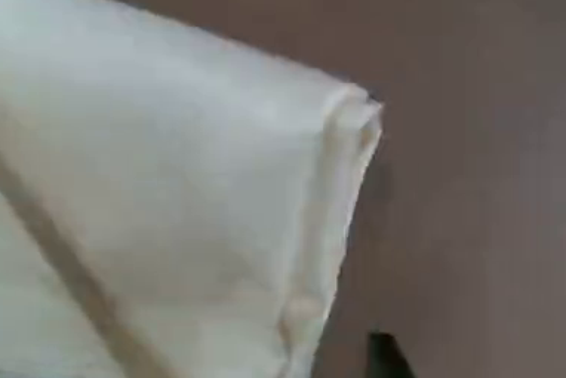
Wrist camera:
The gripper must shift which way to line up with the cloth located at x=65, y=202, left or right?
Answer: left
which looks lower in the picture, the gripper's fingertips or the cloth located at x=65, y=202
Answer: the gripper's fingertips
